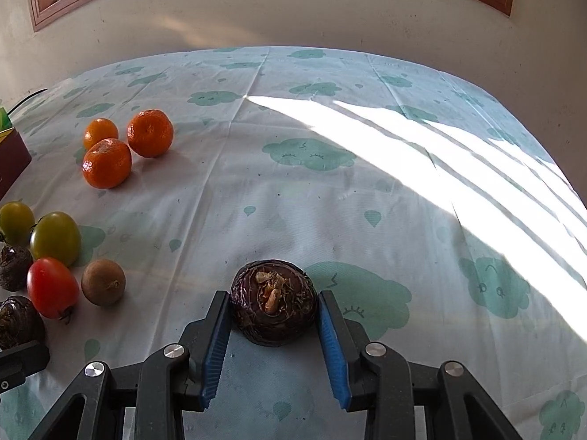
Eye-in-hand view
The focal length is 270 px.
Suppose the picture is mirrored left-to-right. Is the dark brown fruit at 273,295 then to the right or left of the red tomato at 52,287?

left

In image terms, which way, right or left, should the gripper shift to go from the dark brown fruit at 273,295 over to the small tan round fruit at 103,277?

left

